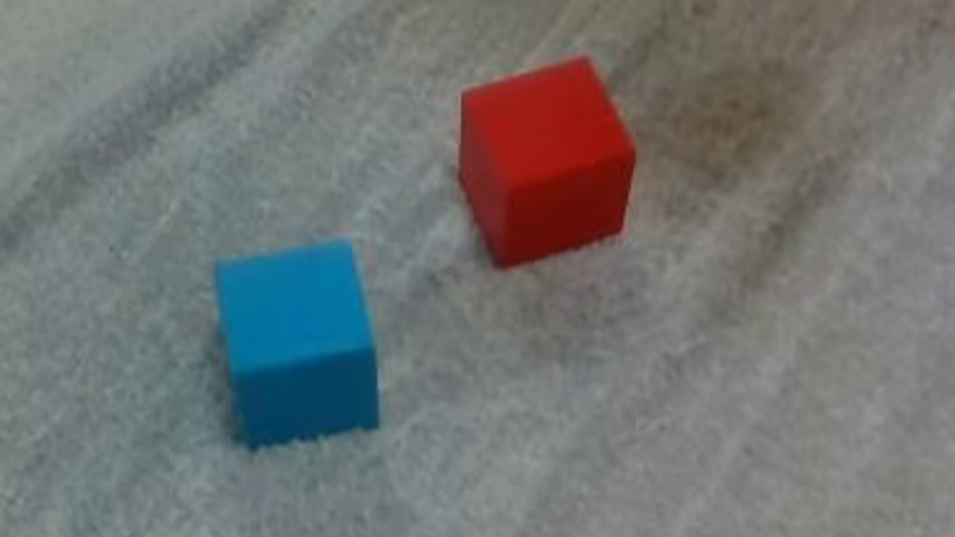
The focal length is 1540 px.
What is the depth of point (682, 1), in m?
0.458
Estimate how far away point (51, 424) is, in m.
0.424
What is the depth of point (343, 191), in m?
0.445
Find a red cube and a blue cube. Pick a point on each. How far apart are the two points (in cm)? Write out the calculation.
Red cube: pixel (548, 155), depth: about 40.6 cm
Blue cube: pixel (300, 343), depth: about 38.9 cm
Offset across the image: about 8.3 cm
Depth offset = 40.6 - 38.9 = 1.7 cm
Total distance = sqrt(offset across the image^2 + depth offset^2) = sqrt(8.3^2 + 1.7^2) = 8.5 cm
